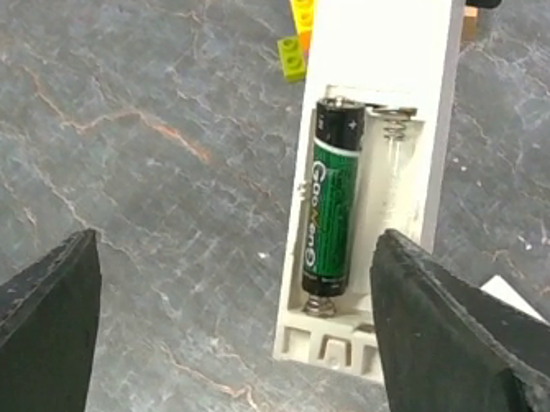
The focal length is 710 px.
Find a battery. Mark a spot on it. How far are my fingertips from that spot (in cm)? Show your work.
Where the fingertips would meet: pixel (236, 243), depth ≈ 15.0 cm
Battery: pixel (337, 110), depth ≈ 14.5 cm
Ahead = object depth − fingertip depth = 14.5 − 15.0 = -0.5 cm
Right of the fingertips ≈ 2.0 cm
Down from the fingertips ≈ -2.7 cm
Distance = √(ahead² + right² + down²) = √((-0.5)² + 2.0² + (-2.7)²) = 3.4 cm
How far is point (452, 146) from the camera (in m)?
0.437
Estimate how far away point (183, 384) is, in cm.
40.2
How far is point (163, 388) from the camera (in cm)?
40.3
